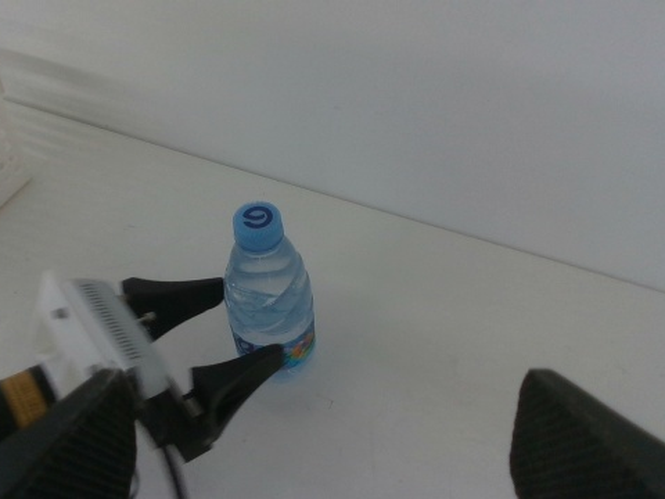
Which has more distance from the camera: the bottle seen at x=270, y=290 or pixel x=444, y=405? pixel x=444, y=405
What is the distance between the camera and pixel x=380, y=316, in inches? approx. 21.3 in
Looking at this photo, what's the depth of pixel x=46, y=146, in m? approx. 0.687 m
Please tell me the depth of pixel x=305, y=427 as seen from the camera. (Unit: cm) approx. 47.1 cm
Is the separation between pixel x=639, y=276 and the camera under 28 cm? no
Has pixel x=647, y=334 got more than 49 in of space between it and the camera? no
